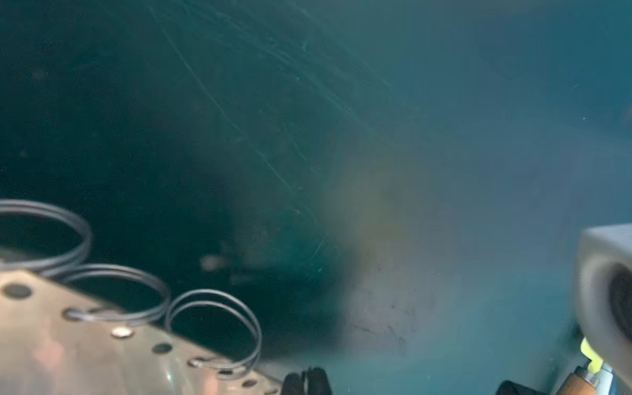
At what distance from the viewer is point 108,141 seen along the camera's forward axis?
90 millimetres

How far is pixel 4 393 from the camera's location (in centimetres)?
8.9

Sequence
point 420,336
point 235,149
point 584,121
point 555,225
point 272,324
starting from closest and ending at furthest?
point 235,149 < point 272,324 < point 420,336 < point 584,121 < point 555,225

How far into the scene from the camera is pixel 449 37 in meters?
0.145

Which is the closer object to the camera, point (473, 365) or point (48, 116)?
point (48, 116)

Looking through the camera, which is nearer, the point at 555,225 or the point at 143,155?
the point at 143,155

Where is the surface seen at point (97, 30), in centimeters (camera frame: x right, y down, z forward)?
(-5.3, -3.8, 8.2)

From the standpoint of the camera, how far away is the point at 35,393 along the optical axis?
9.3cm

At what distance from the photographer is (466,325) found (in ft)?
0.740

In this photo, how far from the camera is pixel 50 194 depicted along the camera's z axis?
0.087 metres

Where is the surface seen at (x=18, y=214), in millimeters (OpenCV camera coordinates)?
(-74, 4, 85)

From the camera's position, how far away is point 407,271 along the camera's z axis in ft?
0.581

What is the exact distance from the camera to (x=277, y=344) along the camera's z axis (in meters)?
0.145

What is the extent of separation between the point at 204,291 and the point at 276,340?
4.1 centimetres

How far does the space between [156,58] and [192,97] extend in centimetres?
1.3

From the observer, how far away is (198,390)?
123mm

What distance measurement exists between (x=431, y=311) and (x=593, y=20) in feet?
0.585

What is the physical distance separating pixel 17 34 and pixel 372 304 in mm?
156

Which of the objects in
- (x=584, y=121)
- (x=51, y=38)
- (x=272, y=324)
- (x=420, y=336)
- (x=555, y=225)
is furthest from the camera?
(x=555, y=225)

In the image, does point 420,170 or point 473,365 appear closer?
point 420,170

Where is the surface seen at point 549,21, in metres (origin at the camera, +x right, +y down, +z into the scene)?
(0.118, -0.083, 0.178)

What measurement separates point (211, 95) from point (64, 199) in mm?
46

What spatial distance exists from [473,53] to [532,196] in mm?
109
